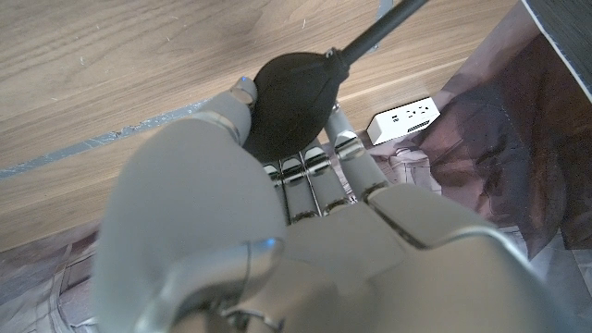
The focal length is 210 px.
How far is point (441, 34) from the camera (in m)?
0.31
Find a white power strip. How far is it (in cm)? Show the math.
Position in the image: (395, 123)
Edge pixels: (398, 108), (407, 134)
Span in pixels = √((407 - 398)² + (134 - 108)²) = 28 px
Real span ≈ 6.7 cm
Distance = focal length × real span / span in pixels = 210 × 6.7 / 28 = 50.2 cm
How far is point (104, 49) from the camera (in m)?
0.19
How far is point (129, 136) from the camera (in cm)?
30.3
